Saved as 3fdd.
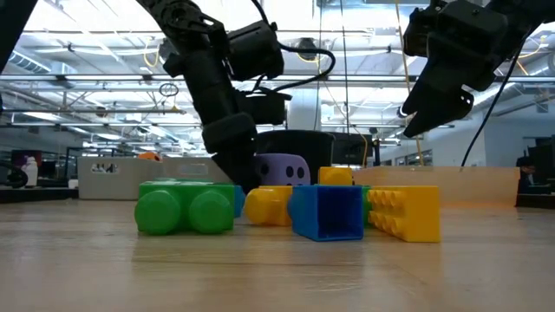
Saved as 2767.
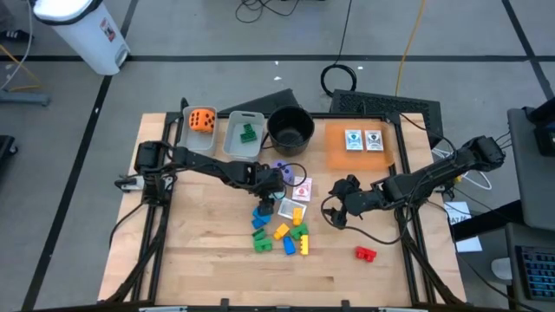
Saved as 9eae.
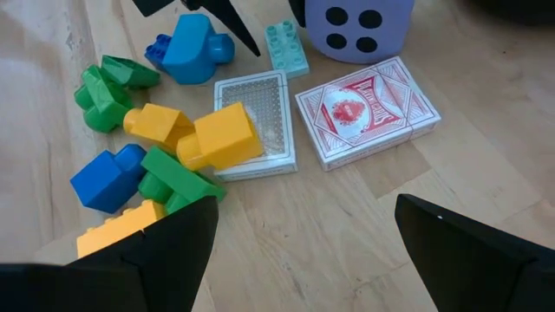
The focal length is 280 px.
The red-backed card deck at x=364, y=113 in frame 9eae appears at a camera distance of 213 millimetres.
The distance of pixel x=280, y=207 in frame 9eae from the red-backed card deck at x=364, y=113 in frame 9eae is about 97 millimetres.
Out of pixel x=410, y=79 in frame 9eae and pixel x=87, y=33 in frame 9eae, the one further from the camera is pixel x=87, y=33 in frame 9eae.
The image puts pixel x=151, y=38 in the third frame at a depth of 325 millimetres.
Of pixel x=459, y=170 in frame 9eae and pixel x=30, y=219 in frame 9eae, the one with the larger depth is pixel x=30, y=219 in frame 9eae.
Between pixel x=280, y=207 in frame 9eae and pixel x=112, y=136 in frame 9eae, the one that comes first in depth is pixel x=280, y=207 in frame 9eae.
